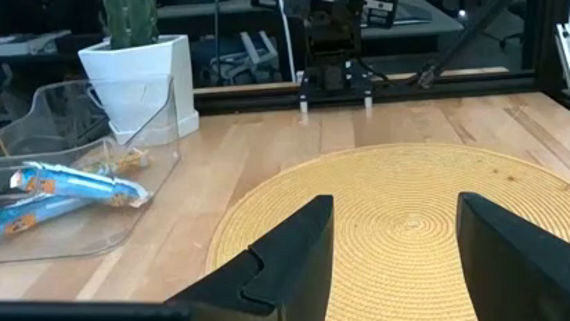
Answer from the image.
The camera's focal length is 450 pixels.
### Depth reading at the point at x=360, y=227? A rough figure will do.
417 millimeters

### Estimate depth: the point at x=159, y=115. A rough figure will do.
600 millimeters

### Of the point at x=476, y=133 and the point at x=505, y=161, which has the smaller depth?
the point at x=505, y=161

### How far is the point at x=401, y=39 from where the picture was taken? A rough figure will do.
1017 millimeters

